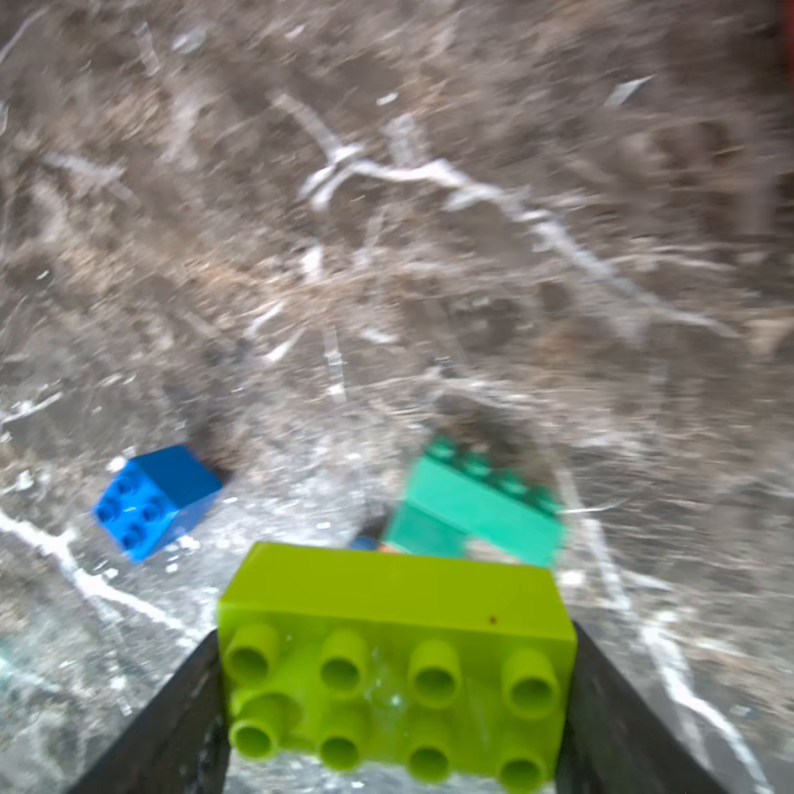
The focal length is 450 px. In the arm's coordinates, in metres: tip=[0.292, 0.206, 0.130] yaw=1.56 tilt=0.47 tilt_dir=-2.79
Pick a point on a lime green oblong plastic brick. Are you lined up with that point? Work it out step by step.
Lime green oblong plastic brick: at (423, 652)
Going straight down, the gripper lands at: (395, 648)
Gap right in the image ≈ 0.008 m
Gap up in the image ≈ 0.010 m
Image right, in the arm's axes = (cos(yaw), sin(yaw)) = (cos(1.56), sin(1.56)) = (0.011, 1.000)
Image up, in the arm's axes = (-sin(yaw), cos(yaw)) = (-1.000, 0.011)
Move = gap right · image right + gap up · image up = 0.008 · (0.011, 1.000) + 0.010 · (-1.000, 0.011) = (-0.010, 0.008) m
Target = tip + move = (0.292, 0.206) + (-0.010, 0.008) = (0.282, 0.214) m
Distance to move = √((-0.010)² + 0.008²) = 0.013 m
Lined up (within 0.02 m)? 0.013 < 0.02, so yes
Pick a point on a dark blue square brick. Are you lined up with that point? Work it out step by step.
Dark blue square brick: at (163, 491)
Going straight down, the gripper lands at: (395, 648)
Gap right in the image ≈ -0.119 m
Gap up in the image ≈ 0.006 m
Image right, in the arm's axes = (cos(yaw), sin(yaw)) = (cos(1.56), sin(1.56)) = (0.011, 1.000)
Image up, in the arm's axes = (-sin(yaw), cos(yaw)) = (-1.000, 0.011)
Move = gap right · image right + gap up · image up = -0.119 · (0.011, 1.000) + 0.006 · (-1.000, 0.011) = (-0.007, -0.119) m
Target = tip + move = (0.292, 0.206) + (-0.007, -0.119) = (0.285, 0.087) m
Distance to move = √((-0.007)² + (-0.119)²) = 0.119 m
Lined up (within 0.02 m)? 0.119 ≥ 0.02, so no
